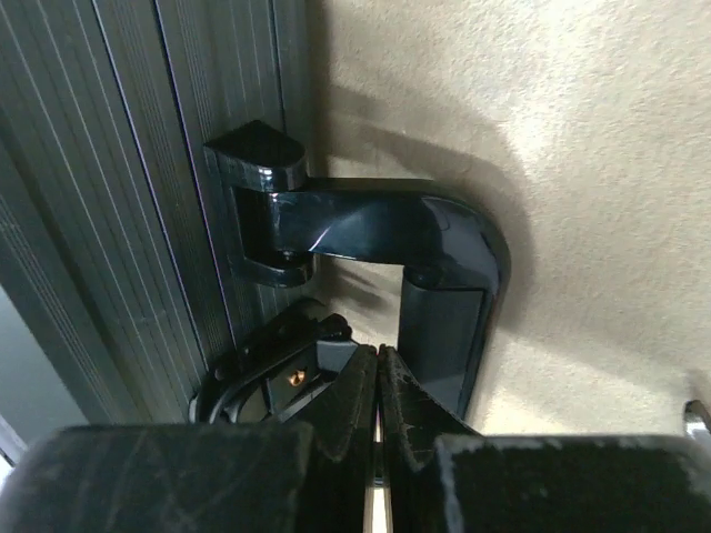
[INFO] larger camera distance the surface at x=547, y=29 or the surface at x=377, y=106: the surface at x=377, y=106
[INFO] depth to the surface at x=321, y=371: 159 mm
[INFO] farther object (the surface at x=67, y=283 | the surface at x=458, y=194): the surface at x=458, y=194
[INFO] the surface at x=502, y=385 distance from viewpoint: 152 mm
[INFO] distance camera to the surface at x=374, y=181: 110 mm
